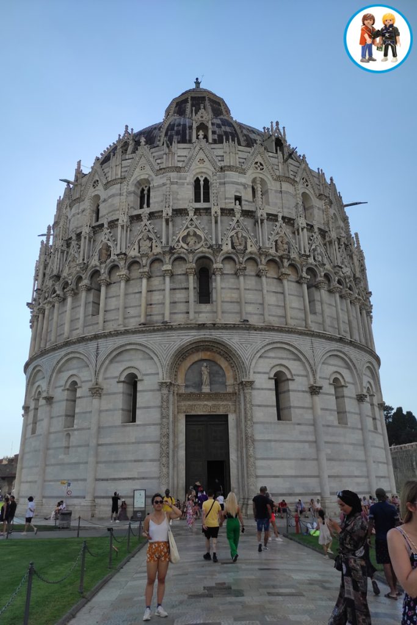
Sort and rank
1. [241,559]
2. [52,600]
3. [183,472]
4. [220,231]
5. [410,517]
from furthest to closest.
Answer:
[220,231] → [183,472] → [241,559] → [52,600] → [410,517]

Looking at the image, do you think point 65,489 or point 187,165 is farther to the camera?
point 187,165

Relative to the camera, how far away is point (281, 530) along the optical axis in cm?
1870

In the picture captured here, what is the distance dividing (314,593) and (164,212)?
2233 cm

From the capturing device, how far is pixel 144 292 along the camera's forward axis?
84.7ft

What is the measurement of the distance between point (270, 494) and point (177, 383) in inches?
288

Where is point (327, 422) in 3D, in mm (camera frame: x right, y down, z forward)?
(6642, 6149, 25266)

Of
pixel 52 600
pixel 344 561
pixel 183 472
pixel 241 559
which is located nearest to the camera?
pixel 344 561

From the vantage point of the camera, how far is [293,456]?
23.5 meters

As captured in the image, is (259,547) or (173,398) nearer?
(259,547)

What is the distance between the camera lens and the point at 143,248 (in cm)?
2692

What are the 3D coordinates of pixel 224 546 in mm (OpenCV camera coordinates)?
(498, 7344, 14203)

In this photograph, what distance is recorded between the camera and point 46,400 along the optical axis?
2716cm

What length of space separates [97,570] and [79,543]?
15.2 feet

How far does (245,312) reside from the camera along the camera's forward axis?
2555cm

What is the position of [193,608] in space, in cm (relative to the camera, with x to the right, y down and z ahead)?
(-24, 495, 756)

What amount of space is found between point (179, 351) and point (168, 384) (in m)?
1.89

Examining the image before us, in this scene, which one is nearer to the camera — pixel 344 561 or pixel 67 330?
pixel 344 561

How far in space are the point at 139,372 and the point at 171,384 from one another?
2030mm

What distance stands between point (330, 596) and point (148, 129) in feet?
114

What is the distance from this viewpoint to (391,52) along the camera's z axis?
54.9ft

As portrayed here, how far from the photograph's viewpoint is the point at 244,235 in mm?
27062

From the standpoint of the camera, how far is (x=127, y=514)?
22.2 metres
